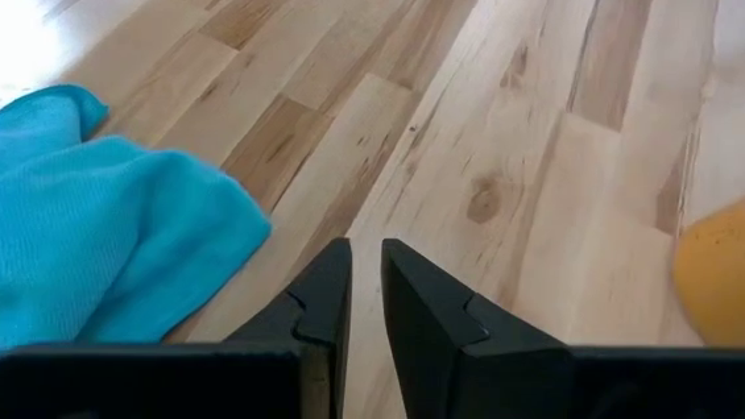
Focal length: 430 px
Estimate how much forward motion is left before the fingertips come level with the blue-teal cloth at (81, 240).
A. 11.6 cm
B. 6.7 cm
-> B
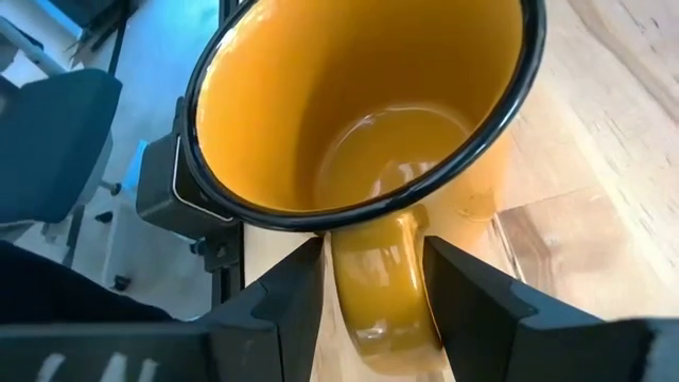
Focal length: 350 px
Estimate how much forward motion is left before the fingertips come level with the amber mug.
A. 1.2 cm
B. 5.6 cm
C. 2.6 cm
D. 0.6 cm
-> B
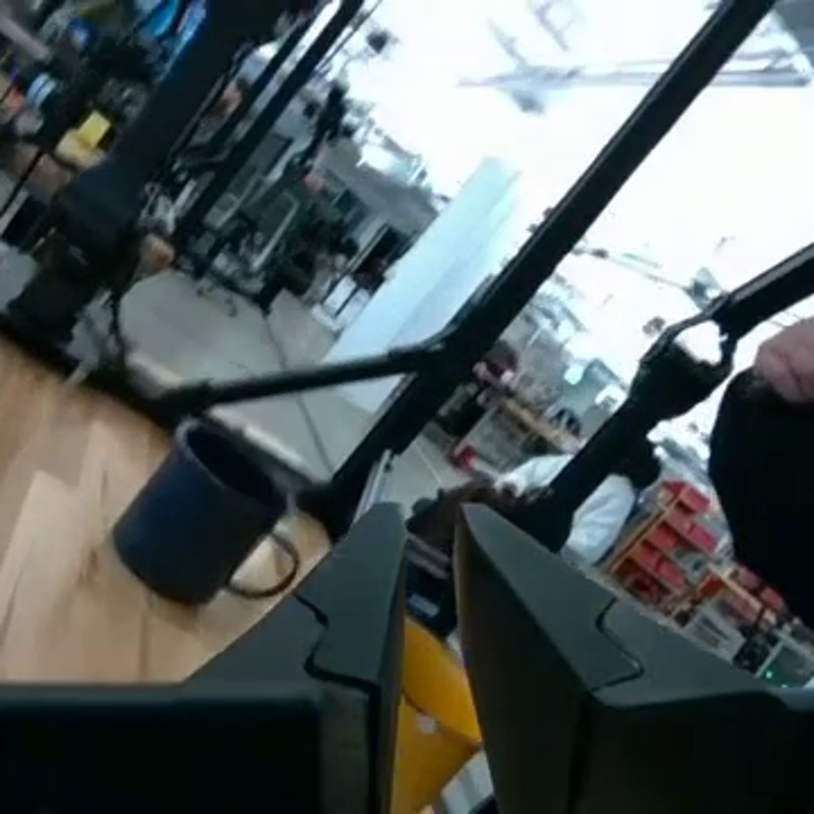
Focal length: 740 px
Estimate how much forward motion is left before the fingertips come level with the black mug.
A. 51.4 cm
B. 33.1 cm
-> B
